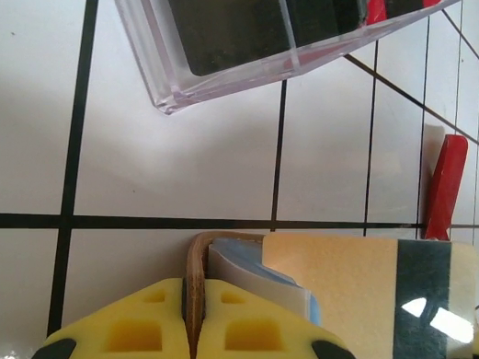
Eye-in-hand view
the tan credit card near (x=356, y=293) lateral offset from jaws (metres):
0.042 to the right
